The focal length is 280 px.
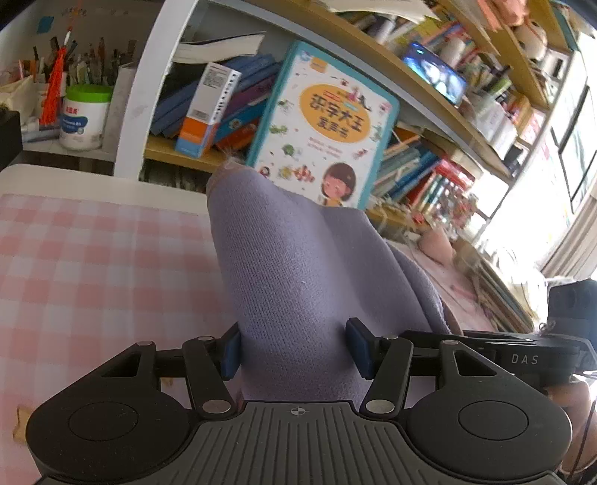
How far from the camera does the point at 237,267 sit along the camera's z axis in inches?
5.74

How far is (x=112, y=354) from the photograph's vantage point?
156mm

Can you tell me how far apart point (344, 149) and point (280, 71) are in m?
0.174

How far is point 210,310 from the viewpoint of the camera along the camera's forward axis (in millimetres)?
234

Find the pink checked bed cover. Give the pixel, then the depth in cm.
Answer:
(93, 269), 19.9 cm

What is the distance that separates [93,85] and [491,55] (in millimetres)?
859

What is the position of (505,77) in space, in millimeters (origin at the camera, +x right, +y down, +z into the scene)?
(457, -401, 391)

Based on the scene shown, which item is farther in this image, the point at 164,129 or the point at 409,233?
the point at 409,233

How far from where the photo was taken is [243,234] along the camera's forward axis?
0.155 meters

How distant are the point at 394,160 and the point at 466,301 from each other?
0.358 metres

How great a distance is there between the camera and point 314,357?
127 mm

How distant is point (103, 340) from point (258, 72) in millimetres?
434

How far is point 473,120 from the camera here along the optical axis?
46.4cm

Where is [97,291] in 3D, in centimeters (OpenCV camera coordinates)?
(-16.8, 2.8, 18.6)

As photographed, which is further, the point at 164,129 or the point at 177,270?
the point at 164,129

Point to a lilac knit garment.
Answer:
(295, 269)

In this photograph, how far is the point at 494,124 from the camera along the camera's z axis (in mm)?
478

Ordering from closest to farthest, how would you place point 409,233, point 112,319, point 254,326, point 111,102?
point 254,326 < point 112,319 < point 111,102 < point 409,233

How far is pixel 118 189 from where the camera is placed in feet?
1.002
